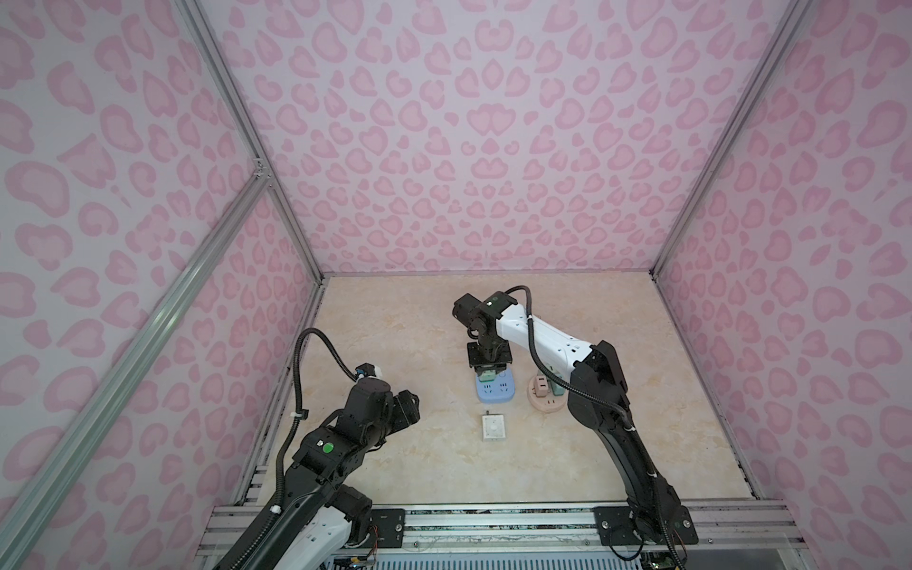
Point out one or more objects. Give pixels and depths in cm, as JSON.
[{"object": "white square plug adapter", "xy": [493, 426], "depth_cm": 86.2}, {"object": "aluminium base rail", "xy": [514, 536], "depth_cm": 74.0}, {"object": "diagonal aluminium frame bar", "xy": [230, 221], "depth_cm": 79.6}]
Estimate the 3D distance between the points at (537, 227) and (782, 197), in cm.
58.6
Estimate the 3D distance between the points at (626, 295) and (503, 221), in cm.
48.4
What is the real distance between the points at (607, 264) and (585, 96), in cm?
57.5
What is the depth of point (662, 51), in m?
0.778
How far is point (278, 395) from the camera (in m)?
0.997
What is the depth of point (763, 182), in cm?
82.3
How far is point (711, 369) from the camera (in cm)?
101.0
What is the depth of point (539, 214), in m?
1.099
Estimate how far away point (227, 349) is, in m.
0.834
